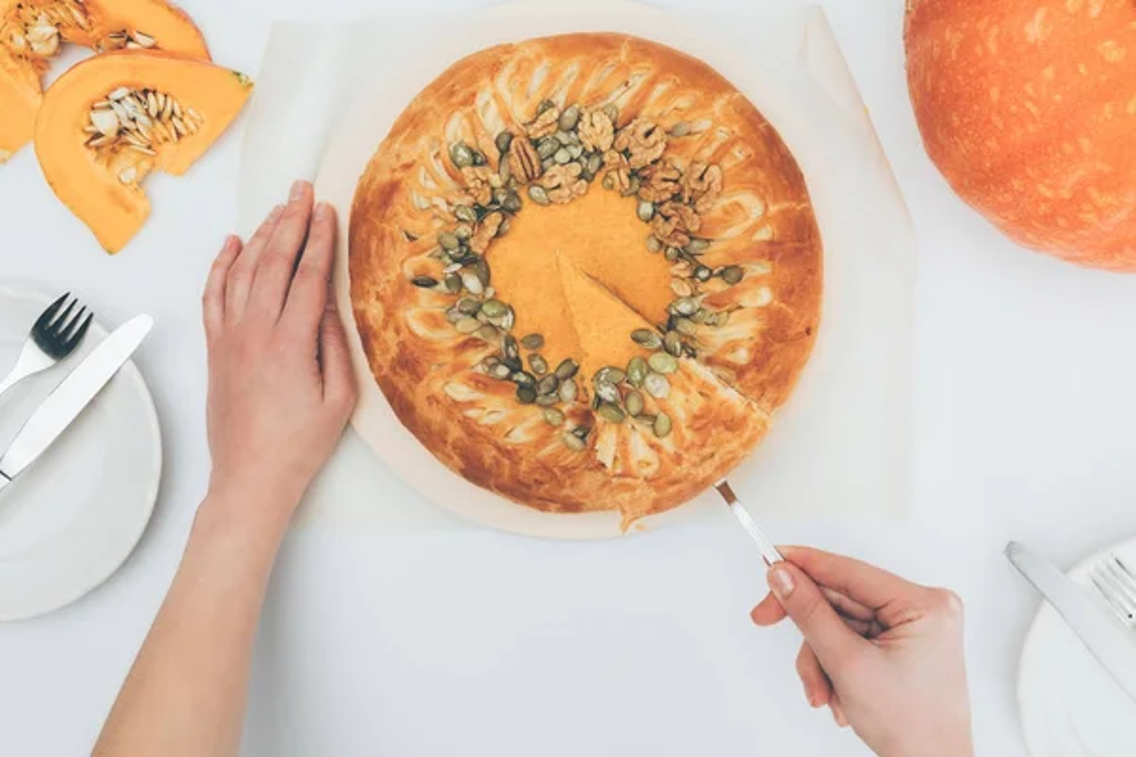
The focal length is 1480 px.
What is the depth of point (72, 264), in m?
0.850
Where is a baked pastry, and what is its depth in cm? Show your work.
Location: (584, 273)
Edge pixels: (481, 53), (690, 496)
Span in pixels = √((690 - 481)² + (496 - 53)²) = 490 px
Real span ≈ 25.4 cm
Distance = focal length × real span / span in pixels = 1480 × 25.4 / 490 = 76.7 cm
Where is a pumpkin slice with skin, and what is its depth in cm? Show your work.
Location: (129, 131)
Edge pixels: (53, 190), (220, 67)
Span in pixels = √((220 - 53)² + (190 - 67)²) = 207 px
Real span ≈ 11.5 cm
Distance = focal length × real span / span in pixels = 1480 × 11.5 / 207 = 82.2 cm
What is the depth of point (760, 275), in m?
0.766
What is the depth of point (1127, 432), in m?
0.833
